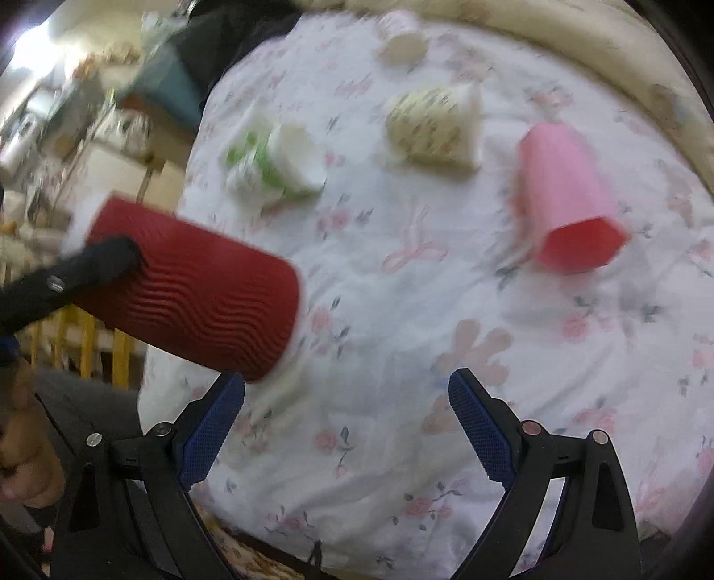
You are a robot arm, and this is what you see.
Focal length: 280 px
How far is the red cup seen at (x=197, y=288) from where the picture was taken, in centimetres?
11.0 cm

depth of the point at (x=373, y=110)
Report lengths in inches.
10.1 in

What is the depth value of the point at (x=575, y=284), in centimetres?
14.1 cm

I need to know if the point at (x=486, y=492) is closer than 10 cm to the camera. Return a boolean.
false

